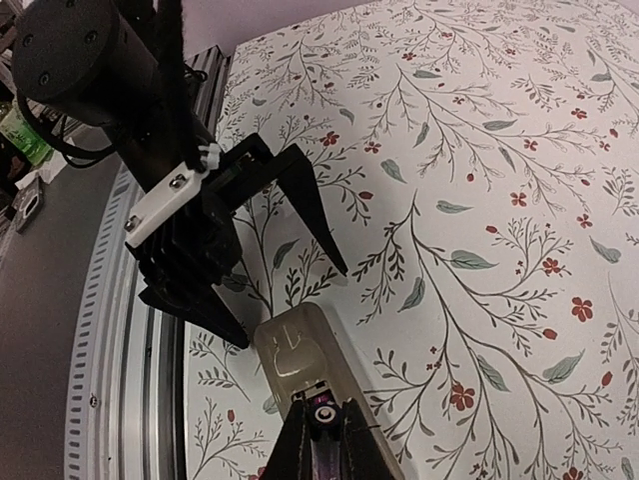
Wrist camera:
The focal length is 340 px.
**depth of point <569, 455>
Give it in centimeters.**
12.8 cm.

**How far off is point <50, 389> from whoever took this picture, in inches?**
10.0 in.

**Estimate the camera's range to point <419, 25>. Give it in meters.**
0.401 m.

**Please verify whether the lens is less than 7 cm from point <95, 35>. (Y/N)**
N.

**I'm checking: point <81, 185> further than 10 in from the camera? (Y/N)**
Y.

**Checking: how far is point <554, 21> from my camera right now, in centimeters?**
33.9 cm.

